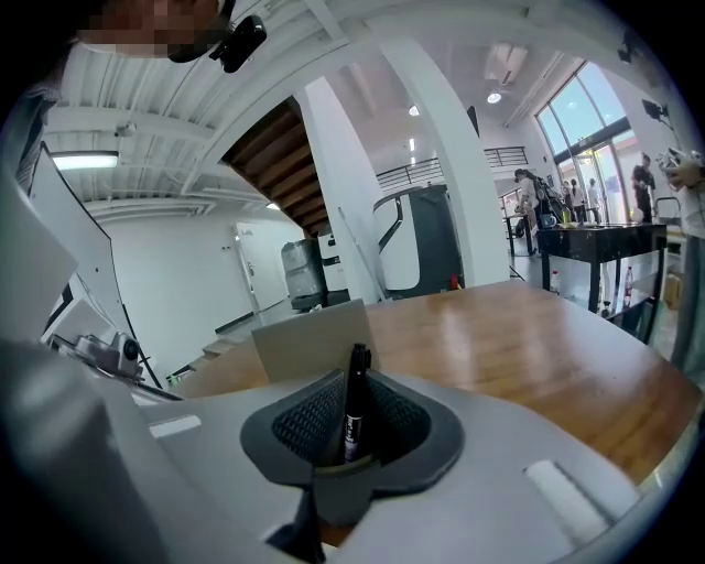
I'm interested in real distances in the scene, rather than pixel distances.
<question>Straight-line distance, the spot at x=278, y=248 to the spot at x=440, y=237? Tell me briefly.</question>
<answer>roughly 374 centimetres</answer>
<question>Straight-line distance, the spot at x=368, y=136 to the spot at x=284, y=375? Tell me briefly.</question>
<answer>roughly 636 centimetres</answer>
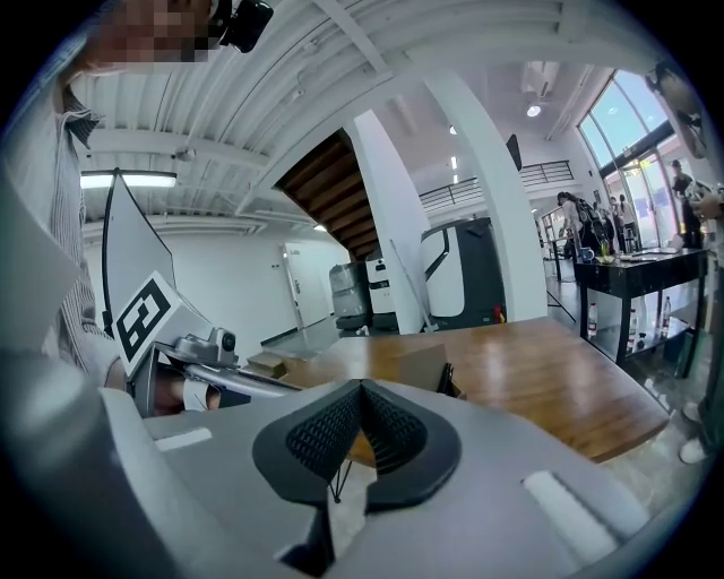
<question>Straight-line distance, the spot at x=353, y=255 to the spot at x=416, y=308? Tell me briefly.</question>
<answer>roughly 215 centimetres</answer>
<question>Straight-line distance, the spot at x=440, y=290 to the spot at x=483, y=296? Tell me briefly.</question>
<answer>roughly 37 centimetres</answer>
